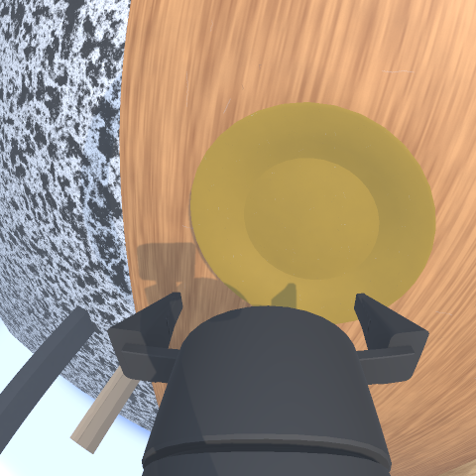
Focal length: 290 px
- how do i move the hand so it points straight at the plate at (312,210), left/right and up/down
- Right 1.4 inches; up 1.2 inches.
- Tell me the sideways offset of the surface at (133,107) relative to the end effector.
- Left 5.0 inches.
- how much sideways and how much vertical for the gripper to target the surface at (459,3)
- Right 5.2 inches; up 8.0 inches.
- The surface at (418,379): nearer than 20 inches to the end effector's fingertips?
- Yes.
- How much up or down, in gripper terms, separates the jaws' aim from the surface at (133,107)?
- Up 4.9 inches.
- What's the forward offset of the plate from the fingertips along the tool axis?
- About 3.5 inches.
